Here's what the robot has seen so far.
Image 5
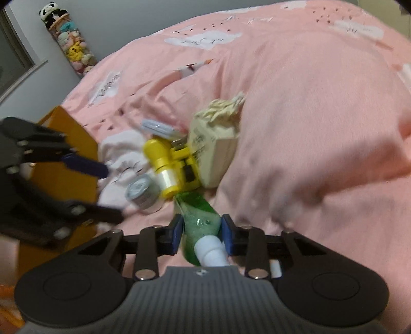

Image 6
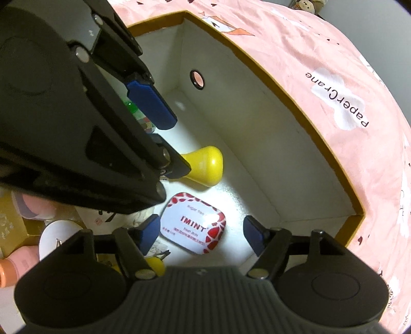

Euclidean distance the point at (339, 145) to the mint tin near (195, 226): 28.6 centimetres
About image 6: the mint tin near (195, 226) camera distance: 17.4 centimetres
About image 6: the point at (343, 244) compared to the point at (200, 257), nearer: The point at (343, 244)
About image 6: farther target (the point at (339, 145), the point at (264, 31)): The point at (264, 31)
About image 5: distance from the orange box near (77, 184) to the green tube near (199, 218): 20.1 centimetres
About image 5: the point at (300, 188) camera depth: 8.8 centimetres
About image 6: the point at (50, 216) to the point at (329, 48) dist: 60.0 centimetres
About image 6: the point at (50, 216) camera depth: 13.6 centimetres
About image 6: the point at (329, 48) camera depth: 31.8 centimetres
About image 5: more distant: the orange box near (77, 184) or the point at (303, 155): The orange box near (77, 184)
